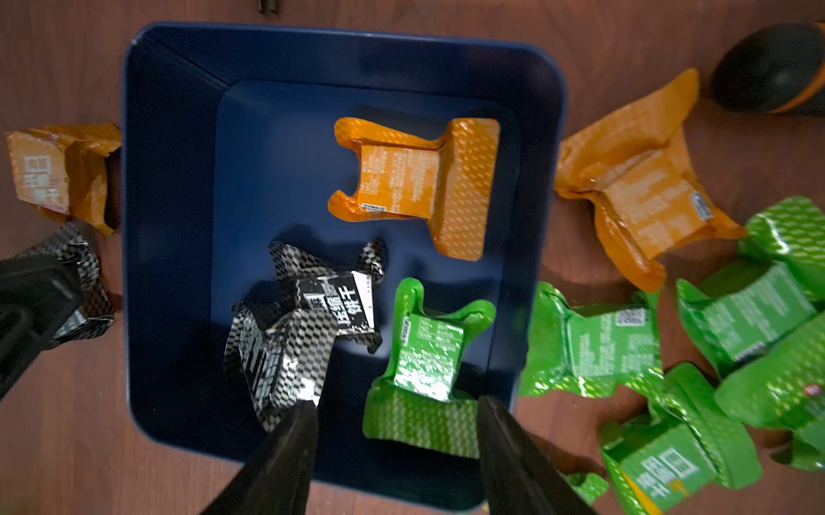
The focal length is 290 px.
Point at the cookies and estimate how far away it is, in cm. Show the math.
Pixel: (414, 179)
Endpoints: (359, 179), (491, 190)
Apparent size = √((491 − 359)² + (190 − 179)²) = 132 px
True size ≈ 7.0 cm
Distance = focal length × true size ÷ apparent size = 290 × 7.0 ÷ 132 = 15.4 cm
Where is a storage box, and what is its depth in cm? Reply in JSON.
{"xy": [169, 223], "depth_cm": 15.9}
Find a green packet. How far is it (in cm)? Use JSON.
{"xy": [429, 352], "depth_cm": 15.9}
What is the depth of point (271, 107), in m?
0.176
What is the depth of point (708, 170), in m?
0.154
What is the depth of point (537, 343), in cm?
15.8
